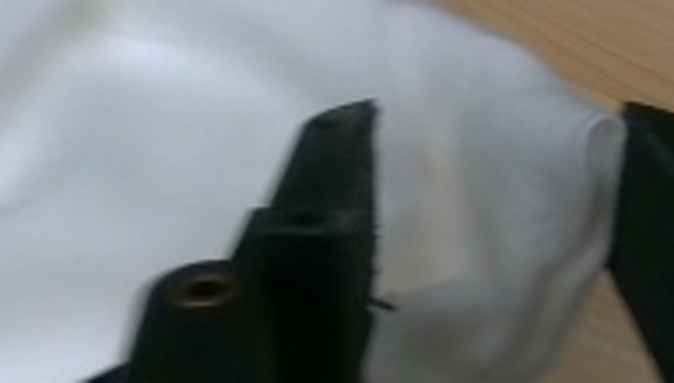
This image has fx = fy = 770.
Depth of the surface at (661,128) from the viewer? Round it. Say it as you would aloud.
=> nine centimetres
What depth would a depth sensor at the camera report for the surface at (107,68)? Round it. Say it as you would aloud.
=> nineteen centimetres
What's the depth to the surface at (1,110)? Round it. Say it as you would aloud.
=> twenty centimetres
Which is more close to camera, the surface at (321,367) or the surface at (222,75)?
=> the surface at (321,367)
Say the depth of the surface at (50,187). Round it. Say it as you would aloud.
=> nineteen centimetres
quick q: the surface at (68,96) under 10 centimetres from the cam? Reply YES or NO.
=> NO
What is the direct line distance between the surface at (68,96) and the surface at (661,128)? Round it. Say it as you would aloud.
=> fifteen centimetres
